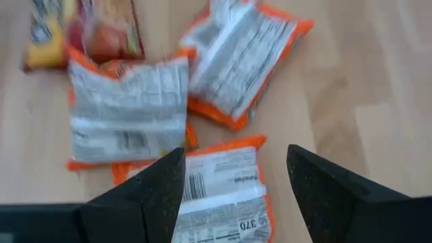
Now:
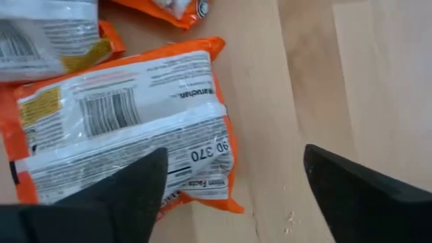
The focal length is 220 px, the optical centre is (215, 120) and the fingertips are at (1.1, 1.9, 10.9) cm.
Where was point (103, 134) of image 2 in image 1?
[181, 203]
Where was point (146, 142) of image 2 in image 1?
[209, 211]
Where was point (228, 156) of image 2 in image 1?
[267, 228]
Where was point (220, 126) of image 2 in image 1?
[261, 204]
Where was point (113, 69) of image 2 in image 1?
[191, 158]
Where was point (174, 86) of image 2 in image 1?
[230, 172]
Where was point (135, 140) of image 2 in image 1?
[202, 208]
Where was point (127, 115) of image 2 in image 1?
[198, 190]
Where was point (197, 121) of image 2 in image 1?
[245, 199]
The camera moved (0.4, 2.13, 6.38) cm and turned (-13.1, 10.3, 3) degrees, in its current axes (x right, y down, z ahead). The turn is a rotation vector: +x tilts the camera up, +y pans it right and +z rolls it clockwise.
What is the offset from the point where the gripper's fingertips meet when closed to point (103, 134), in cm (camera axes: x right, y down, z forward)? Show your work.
In image 1: (181, 203)
Lens distortion: small
Without the rotation = (181, 203) rotated by (13.1, -10.3, -3) degrees = (145, 154)
Parallax in x = 145 - 103 = 42 px
Pixels from centre = 145 - 215 = -70 px
Depth = (focal length * move right - pixels from centre * move ahead) / parallax = (220 * 0.4 - (-70) * 6.38) / 42 = (88 - (-446.6)) / 42 = 534.6 / 42 = 12.7 cm
Right of the camera = (x - centre x) * depth / focal length = (103 - 215) * 12.7 / 220 = -6.5 cm
Down from the camera = (y - centre y) * depth / focal length = (134 - 120) * 12.7 / 220 = 0.8 cm
Offset = (right, down, depth) - fingertips = (-6.5, 0.8, 12.7) - (1.1, 1.9, 10.9) = (-7.6, -1.1, 1.8) cm
Between the fingers? no
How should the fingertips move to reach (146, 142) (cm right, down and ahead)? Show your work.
In image 1: (209, 211)
Lens distortion: small
Without the rotation = (209, 211) rotated by (13.1, -10.3, -3) degrees = (174, 159)
Parallax in x = 174 - 146 = 28 px
Pixels from centre = 174 - 215 = -41 px
Depth = (focal length * move right - pixels from centre * move ahead) / parallax = (220 * 0.4 - (-41) * 6.38) / 28 = (88 - (-261.58)) / 28 = 349.58 / 28 = 12.5 cm
Right of the camera = (x - centre x) * depth / focal length = (146 - 215) * 12.5 / 220 = -3.9 cm
Down from the camera = (y - centre y) * depth / focal length = (142 - 120) * 12.5 / 220 = 1.2 cm
Offset = (right, down, depth) - fingertips = (-3.9, 1.2, 12.5) - (1.1, 1.9, 10.9) = (-5.0, -0.7, 1.6) cm
Between the fingers? no
